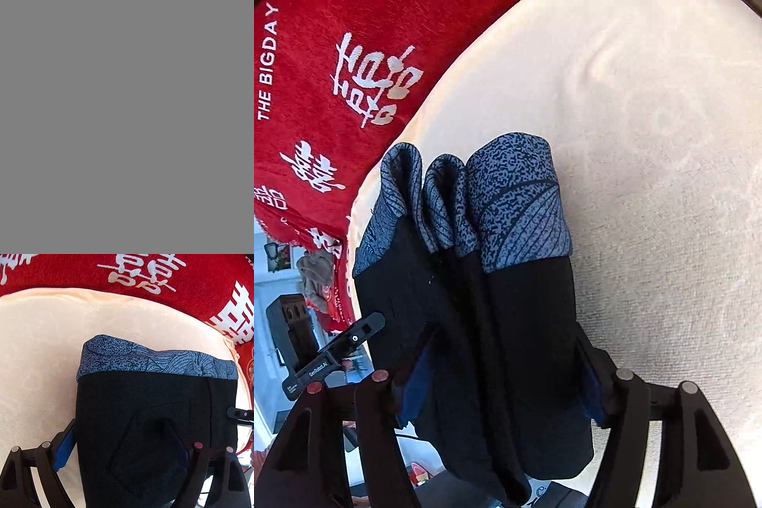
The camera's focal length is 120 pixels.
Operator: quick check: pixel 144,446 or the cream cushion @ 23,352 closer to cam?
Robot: Pixel 144,446.
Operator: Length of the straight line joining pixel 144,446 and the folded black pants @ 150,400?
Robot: Around 4.0 centimetres.
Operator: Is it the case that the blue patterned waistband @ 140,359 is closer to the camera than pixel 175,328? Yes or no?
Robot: yes
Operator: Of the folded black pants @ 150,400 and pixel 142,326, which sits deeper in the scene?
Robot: It would be pixel 142,326.
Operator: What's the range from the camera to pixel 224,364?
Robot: 14.9 centimetres.
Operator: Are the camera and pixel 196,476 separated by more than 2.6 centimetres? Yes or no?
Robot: yes
